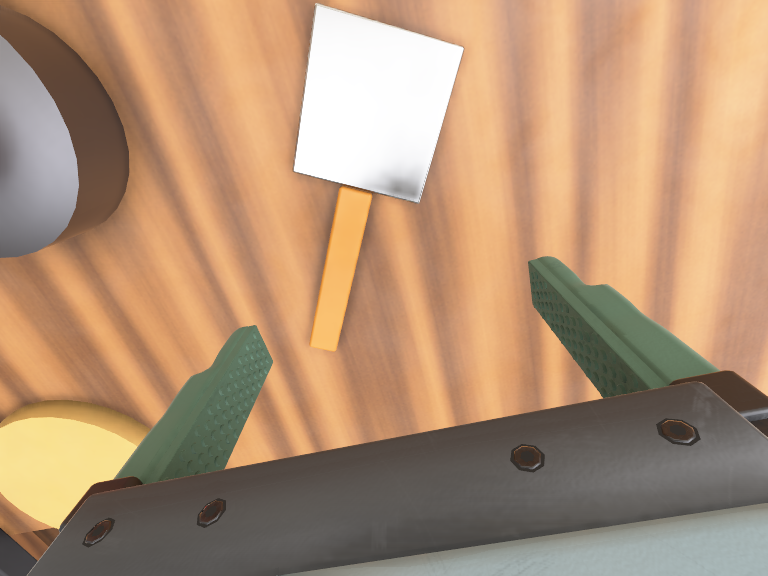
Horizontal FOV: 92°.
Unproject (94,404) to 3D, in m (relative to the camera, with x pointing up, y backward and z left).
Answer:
(-0.084, -0.270, 0.210)

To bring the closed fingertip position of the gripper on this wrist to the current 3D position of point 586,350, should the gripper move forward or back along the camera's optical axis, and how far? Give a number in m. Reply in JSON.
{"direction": "back", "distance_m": 0.050}

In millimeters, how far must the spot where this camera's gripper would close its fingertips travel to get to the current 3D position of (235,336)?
63

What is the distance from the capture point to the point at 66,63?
16.6 cm

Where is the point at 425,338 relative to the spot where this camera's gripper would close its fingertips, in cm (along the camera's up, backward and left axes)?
(-2.2, -9.0, -2.4)

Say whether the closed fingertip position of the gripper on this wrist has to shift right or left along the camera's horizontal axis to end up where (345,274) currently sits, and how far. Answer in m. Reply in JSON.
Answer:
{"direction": "left", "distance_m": 0.026}

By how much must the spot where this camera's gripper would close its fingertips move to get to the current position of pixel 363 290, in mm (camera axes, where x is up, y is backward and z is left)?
(9, -75, 16)

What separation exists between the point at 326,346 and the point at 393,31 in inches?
6.84

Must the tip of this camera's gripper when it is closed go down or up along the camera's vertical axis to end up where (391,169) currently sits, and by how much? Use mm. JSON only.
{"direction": "up", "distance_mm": 72}

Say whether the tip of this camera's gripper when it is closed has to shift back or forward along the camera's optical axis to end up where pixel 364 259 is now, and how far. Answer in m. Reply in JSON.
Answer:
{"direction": "forward", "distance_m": 0.067}

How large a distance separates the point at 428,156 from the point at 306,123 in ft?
0.21

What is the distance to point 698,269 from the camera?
21.9cm

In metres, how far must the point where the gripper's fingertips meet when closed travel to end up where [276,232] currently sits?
0.10

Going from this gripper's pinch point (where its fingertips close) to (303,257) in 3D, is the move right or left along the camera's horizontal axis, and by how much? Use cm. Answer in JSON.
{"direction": "left", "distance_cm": 5.1}

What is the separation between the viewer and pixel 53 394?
267 mm

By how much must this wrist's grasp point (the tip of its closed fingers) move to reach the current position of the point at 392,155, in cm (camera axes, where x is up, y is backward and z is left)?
(7.9, -3.9, -0.1)

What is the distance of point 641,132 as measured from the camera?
0.19 meters

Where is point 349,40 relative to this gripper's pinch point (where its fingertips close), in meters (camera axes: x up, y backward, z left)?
(0.123, -0.017, 0.019)

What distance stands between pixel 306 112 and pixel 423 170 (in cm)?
6.5

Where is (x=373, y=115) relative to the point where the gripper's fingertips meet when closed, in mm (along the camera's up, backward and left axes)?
(96, -31, 8)
